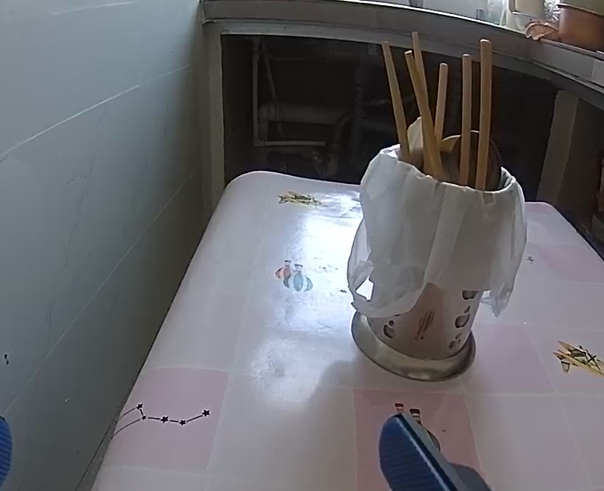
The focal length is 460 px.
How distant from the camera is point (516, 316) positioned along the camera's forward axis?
45.7cm

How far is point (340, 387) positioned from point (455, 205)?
16.5cm

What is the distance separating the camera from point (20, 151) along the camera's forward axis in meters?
0.468

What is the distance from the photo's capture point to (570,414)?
1.106ft

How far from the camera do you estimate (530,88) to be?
1.402 m

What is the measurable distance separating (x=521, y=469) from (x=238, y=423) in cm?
22.2

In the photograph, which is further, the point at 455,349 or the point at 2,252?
the point at 2,252

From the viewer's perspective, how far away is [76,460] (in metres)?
0.661

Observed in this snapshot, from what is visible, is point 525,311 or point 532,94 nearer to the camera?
point 525,311

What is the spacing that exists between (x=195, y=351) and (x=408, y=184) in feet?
0.709

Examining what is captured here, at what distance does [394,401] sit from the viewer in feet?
1.120

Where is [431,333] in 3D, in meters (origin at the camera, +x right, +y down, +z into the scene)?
(0.107, 0.068, 0.357)

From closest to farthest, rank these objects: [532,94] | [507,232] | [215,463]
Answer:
[215,463], [507,232], [532,94]

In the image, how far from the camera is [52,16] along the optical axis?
49.2 cm

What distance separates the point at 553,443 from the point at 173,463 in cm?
30.0

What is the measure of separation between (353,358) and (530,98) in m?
1.467

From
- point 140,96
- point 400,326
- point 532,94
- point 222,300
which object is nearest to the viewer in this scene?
point 400,326

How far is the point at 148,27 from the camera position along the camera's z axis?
811mm

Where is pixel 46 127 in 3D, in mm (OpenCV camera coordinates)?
(-324, -165, 519)

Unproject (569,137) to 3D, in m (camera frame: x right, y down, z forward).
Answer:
(0.708, -0.289, 1.018)

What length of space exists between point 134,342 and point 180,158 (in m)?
0.468

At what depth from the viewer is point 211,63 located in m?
1.248

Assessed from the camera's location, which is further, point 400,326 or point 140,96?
point 140,96
